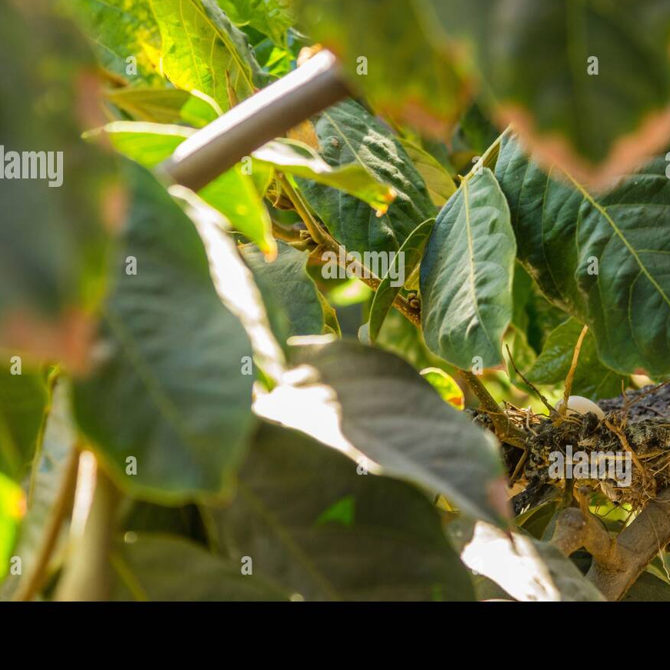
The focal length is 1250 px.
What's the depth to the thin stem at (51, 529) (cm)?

About 39.0 cm from the camera.

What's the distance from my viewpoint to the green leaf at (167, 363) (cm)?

Depth: 37.5 cm.

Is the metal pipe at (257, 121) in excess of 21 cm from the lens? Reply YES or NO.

YES.

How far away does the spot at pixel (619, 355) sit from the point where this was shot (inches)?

Approximately 24.6 in.

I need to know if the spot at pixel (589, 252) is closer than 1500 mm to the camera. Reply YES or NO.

YES.

